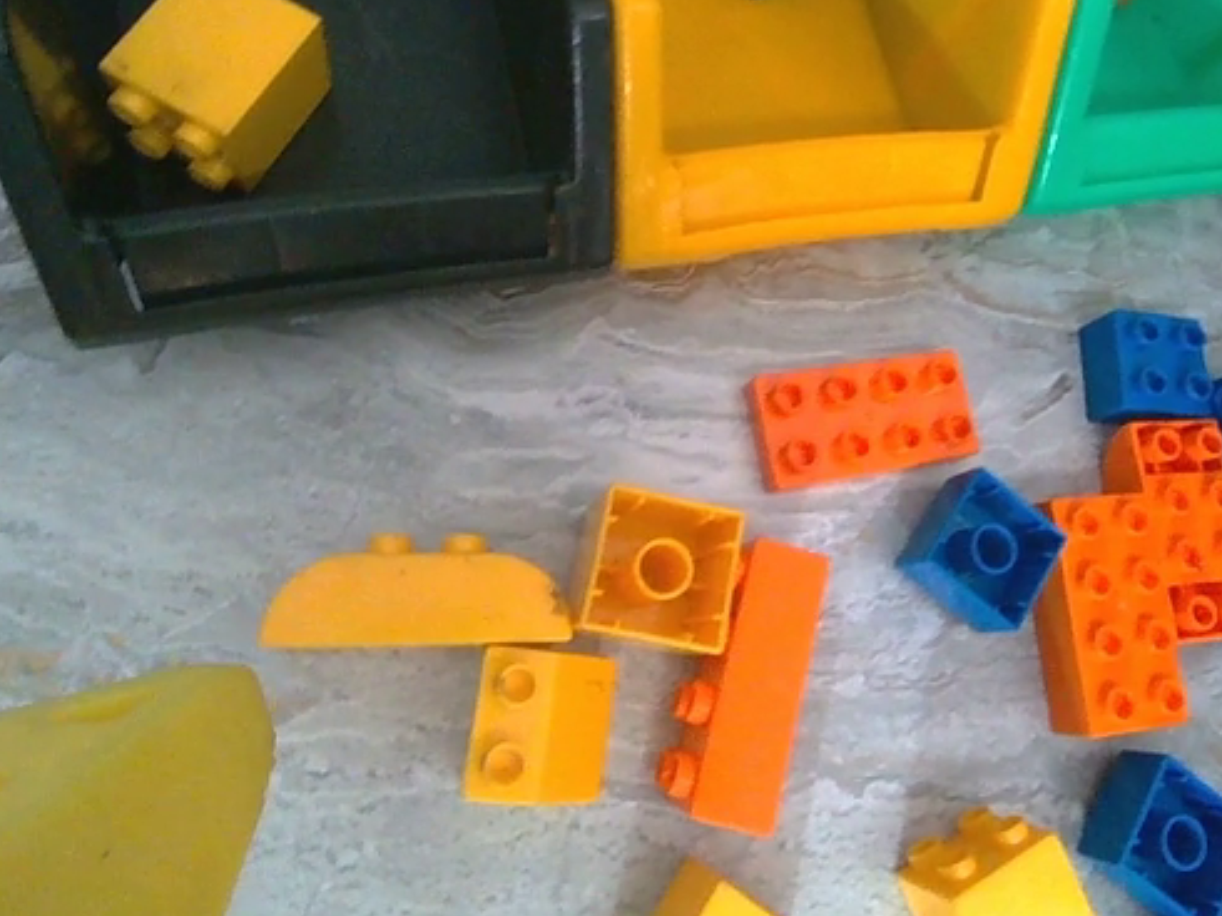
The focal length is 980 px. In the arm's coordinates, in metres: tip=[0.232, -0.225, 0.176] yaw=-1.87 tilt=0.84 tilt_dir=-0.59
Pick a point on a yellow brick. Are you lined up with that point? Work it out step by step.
Yellow brick: at (991, 887)
Where the gripper would land if it went straight down: (570, 715)
Error right in the picture: about 0.099 m
Error up in the picture: about -0.039 m
Picture right, in the arm's axes = (cos(yaw), sin(yaw)) = (cos(-1.87), sin(-1.87)) = (-0.295, -0.956)
Picture up, in the arm's axes = (-sin(yaw), cos(yaw)) = (0.956, -0.295)
Move = error right * picture right + error up * picture up = 0.099 * (-0.295, -0.956) + (-0.039) * (0.956, -0.295) = (-0.066, -0.083) m
New position = tip + move = (0.232, -0.225) + (-0.066, -0.083) = (0.166, -0.308) m
Length of the move = sqrt((-0.066)^2 + (-0.083)^2) = 0.106 m
Lined up (within 0.02 m)? 0.106 >= 0.02, so no
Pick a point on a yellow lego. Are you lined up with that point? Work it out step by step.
Yellow lego: at (217, 73)
Where the gripper would land if it went straight down: (570, 715)
Error right in the picture: about -0.091 m
Error up in the picture: about 0.139 m
Picture right, in the arm's axes = (cos(yaw), sin(yaw)) = (cos(-1.87), sin(-1.87)) = (-0.295, -0.956)
Picture up, in the arm's axes = (-sin(yaw), cos(yaw)) = (0.956, -0.295)
Move = error right * picture right + error up * picture up = -0.091 * (-0.295, -0.956) + 0.139 * (0.956, -0.295) = (0.160, 0.046) m
New position = tip + move = (0.232, -0.225) + (0.160, 0.046) = (0.392, -0.179) m
Length of the move = sqrt(0.160^2 + 0.046^2) = 0.166 m
Lined up (within 0.02 m)? 0.166 >= 0.02, so no
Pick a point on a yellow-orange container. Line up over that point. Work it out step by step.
Yellow-orange container: at (869, 98)
Where the gripper would land if it went straight down: (570, 715)
Error right in the picture: about 0.087 m
Error up in the picture: about 0.186 m
Picture right, in the arm's axes = (cos(yaw), sin(yaw)) = (cos(-1.87), sin(-1.87)) = (-0.295, -0.956)
Picture up, in the arm's axes = (-sin(yaw), cos(yaw)) = (0.956, -0.295)
Move = error right * picture right + error up * picture up = 0.087 * (-0.295, -0.956) + 0.186 * (0.956, -0.295) = (0.152, -0.138) m
New position = tip + move = (0.232, -0.225) + (0.152, -0.138) = (0.384, -0.363) m
Length of the move = sqrt(0.152^2 + (-0.138)^2) = 0.205 m
Already lined up (within 0.02 m)? 0.205 >= 0.02, so no
